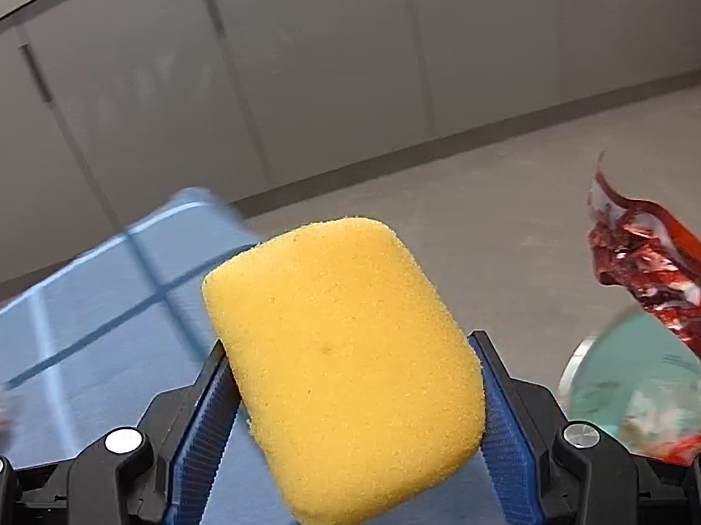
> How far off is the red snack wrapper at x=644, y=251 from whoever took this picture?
15.2 cm
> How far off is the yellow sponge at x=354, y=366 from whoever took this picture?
9.8 cm
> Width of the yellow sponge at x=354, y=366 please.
4.9 cm
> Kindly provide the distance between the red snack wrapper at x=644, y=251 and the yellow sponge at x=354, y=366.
12.0 cm
